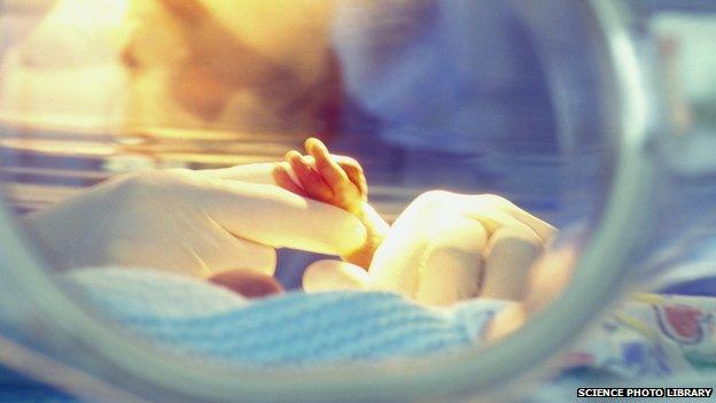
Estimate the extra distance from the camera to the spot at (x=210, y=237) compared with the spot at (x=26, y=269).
around 167 millimeters
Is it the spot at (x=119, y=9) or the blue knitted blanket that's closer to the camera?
the blue knitted blanket
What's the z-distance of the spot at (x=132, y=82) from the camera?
around 808 millimeters
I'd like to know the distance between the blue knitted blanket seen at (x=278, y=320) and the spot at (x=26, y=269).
around 112 millimeters
